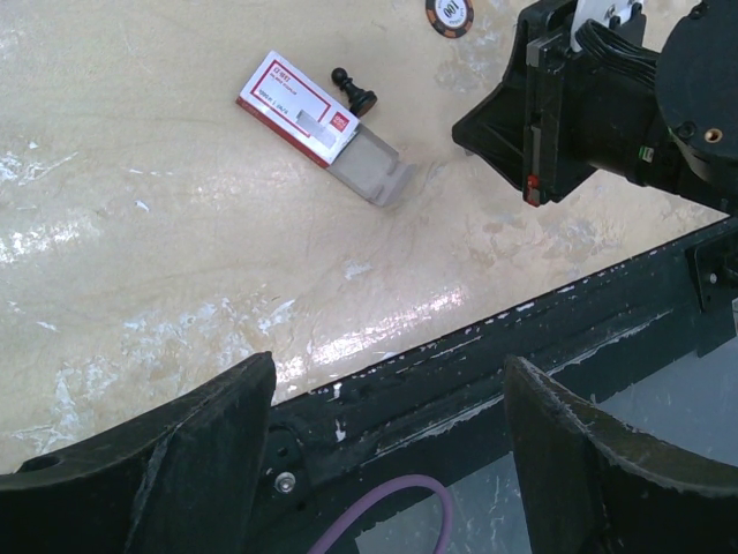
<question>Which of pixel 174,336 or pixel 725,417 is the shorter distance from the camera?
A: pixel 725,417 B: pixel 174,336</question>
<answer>B</answer>
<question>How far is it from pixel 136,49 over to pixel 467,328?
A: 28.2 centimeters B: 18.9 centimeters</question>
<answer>A</answer>
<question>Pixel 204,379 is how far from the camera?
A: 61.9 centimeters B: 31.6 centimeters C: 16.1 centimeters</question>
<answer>B</answer>
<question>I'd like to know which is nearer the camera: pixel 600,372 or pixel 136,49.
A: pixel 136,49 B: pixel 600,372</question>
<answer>A</answer>
